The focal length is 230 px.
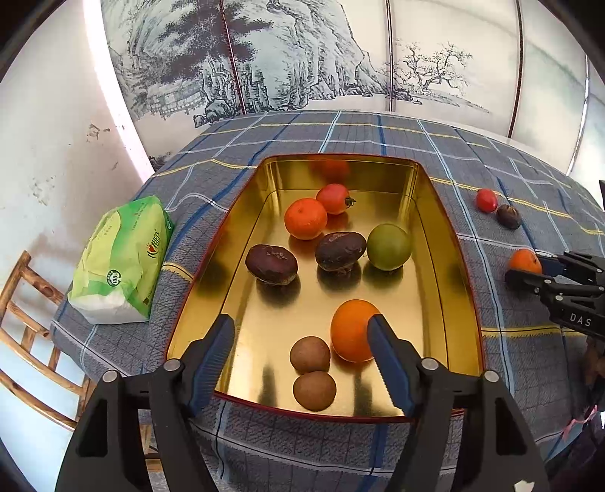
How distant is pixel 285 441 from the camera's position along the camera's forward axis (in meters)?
0.113

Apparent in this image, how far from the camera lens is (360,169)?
0.240m

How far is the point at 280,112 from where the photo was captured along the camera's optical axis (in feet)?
1.846

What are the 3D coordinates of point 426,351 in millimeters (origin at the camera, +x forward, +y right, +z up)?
(141, 90, -67)

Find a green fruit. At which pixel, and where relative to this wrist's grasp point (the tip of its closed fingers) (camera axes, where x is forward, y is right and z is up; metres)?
(388,247), offset (0.038, 0.067, 0.042)

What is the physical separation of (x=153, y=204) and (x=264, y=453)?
25.6 cm

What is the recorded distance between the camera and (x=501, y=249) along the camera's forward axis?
0.613 ft

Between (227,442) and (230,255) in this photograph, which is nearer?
(227,442)

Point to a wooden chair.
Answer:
[27, 326]

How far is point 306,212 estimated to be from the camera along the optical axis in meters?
0.202

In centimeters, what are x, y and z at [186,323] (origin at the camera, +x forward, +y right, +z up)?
(12.8, -7.1, -4.1)

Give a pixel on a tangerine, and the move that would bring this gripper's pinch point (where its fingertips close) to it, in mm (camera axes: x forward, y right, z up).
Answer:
(305, 218), offset (71, 4, 68)

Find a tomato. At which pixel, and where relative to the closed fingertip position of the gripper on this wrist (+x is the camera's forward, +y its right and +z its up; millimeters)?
(333, 198), offset (91, 32, 93)

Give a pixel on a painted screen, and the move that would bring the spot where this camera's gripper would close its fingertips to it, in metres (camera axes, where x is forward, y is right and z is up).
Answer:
(303, 57), offset (0.385, 0.006, 0.644)

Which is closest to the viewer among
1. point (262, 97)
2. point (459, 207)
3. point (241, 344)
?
point (241, 344)

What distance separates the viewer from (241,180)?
30.9cm

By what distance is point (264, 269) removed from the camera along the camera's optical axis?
16.6 cm

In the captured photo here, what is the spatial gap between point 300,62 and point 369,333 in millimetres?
764

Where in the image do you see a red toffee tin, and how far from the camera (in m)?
(450,242), 0.150 m

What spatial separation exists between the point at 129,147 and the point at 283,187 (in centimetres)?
95.7

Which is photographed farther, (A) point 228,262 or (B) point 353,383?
(A) point 228,262

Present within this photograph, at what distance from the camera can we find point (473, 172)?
11.39 inches

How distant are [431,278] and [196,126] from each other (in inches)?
34.81
